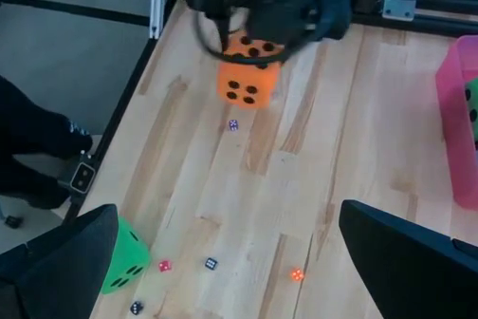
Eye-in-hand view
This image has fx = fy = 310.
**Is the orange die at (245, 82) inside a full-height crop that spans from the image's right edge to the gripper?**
yes

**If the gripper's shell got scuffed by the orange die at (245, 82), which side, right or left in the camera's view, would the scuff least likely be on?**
left

